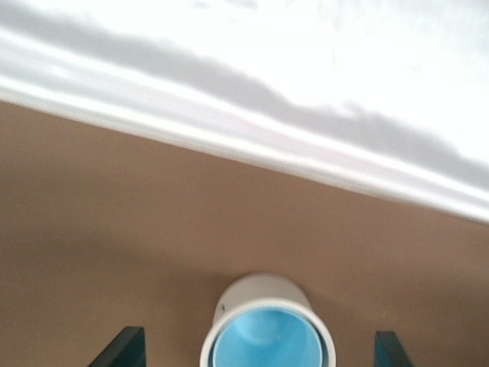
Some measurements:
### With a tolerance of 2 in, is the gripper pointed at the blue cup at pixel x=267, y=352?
no

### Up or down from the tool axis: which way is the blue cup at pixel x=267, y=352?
down

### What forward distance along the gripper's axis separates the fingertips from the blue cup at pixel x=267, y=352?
15.9 cm

